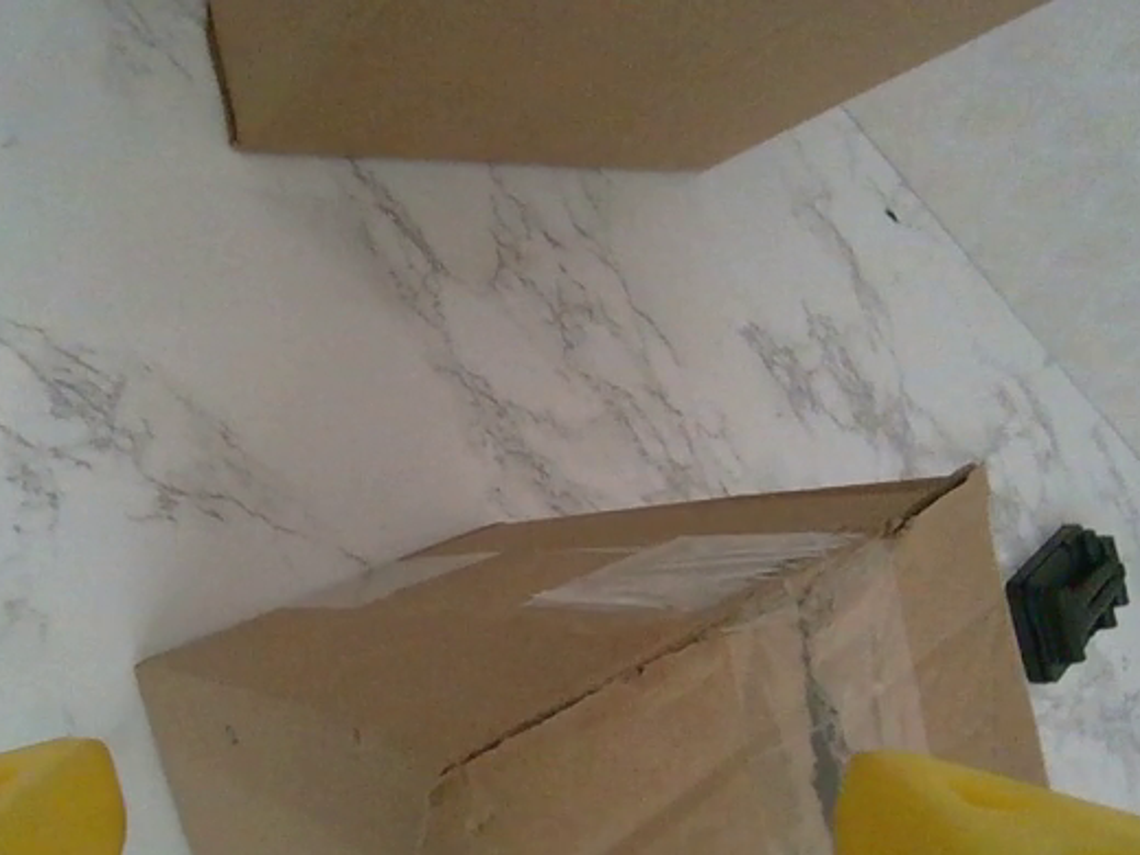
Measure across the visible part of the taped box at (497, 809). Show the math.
Real span: about 19.9 cm
Endpoints: (192, 846), (1037, 746)
Span in pixels = sqrt((1037 - 192)^2 + (846 - 746)^2) = 851 px
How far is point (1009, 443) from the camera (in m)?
0.550
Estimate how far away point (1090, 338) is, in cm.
57.4
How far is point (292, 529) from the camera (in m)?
0.264
